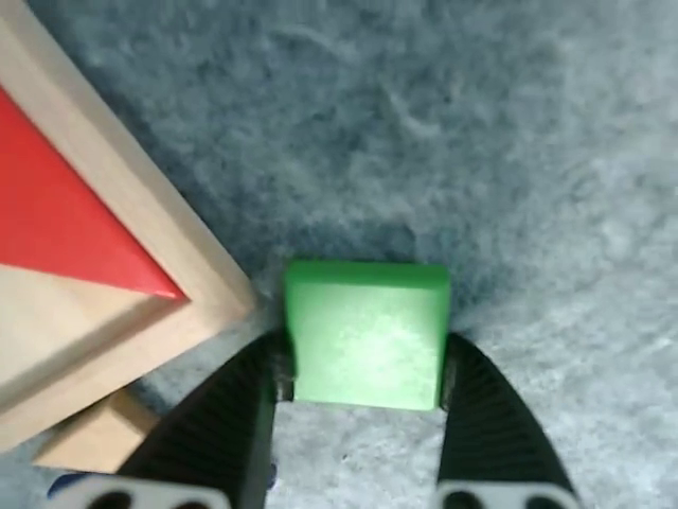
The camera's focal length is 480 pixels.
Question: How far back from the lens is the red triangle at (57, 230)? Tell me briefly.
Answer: The red triangle at (57, 230) appears at a camera distance of 0.098 meters.

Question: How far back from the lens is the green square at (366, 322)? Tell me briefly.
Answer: The green square at (366, 322) appears at a camera distance of 0.103 meters.

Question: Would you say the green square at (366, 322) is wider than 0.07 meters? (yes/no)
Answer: no

